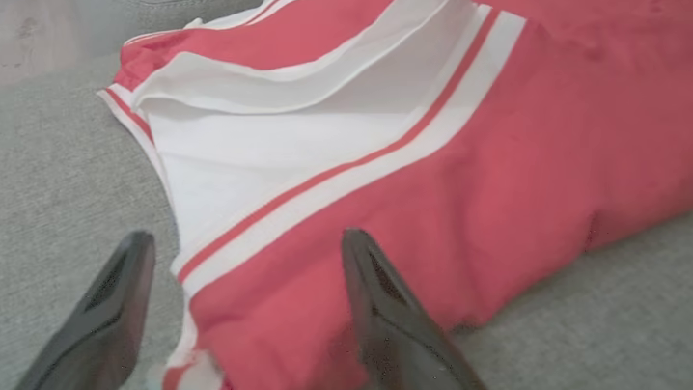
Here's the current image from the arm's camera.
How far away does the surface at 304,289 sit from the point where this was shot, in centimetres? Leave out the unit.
11.3
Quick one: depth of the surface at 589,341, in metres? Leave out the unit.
0.123
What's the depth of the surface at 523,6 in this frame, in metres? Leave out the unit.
0.256
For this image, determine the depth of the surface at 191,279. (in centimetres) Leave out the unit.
11.2
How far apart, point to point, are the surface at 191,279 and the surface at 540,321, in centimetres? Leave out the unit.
8.6
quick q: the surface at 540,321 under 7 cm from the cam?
Nope
